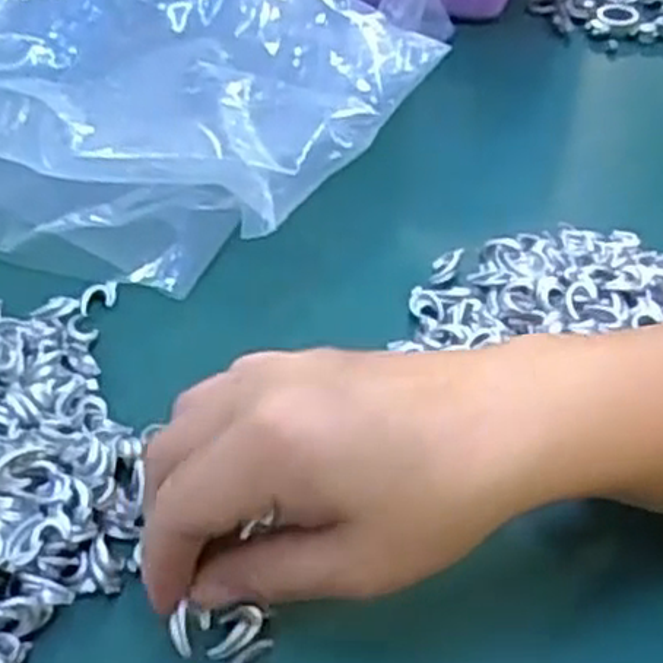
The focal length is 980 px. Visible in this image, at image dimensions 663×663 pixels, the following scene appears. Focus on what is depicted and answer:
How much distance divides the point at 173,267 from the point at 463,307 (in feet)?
0.418

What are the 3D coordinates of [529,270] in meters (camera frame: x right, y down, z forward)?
(0.081, -0.025, 0.395)

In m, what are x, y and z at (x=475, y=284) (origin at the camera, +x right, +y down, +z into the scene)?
(0.061, -0.020, 0.413)

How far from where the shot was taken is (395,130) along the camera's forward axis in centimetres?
47.5

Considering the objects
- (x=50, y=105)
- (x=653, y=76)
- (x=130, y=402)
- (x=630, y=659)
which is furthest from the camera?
(x=653, y=76)

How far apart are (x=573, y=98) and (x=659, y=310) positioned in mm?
199

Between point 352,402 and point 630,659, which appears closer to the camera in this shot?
point 352,402

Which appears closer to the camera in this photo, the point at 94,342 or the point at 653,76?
the point at 94,342

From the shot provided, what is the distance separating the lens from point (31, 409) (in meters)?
0.370

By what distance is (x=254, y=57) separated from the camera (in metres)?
0.475

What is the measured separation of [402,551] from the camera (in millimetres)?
267

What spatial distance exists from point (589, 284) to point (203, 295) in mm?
161

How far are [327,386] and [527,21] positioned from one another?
39.9 centimetres

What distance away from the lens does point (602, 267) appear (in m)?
0.379

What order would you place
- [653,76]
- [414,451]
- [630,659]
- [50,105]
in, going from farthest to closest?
1. [653,76]
2. [50,105]
3. [630,659]
4. [414,451]

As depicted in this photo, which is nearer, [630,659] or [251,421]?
[251,421]

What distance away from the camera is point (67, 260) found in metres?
0.448

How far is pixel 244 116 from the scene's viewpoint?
1.422 ft

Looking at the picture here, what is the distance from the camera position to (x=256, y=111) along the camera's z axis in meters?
0.439

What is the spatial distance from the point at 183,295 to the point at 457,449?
19.5 centimetres

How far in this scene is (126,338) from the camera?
0.416 m

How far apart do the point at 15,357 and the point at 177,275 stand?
7.7cm

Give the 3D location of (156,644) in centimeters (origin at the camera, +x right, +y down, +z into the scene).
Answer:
(-5.3, 9.5, 30.8)
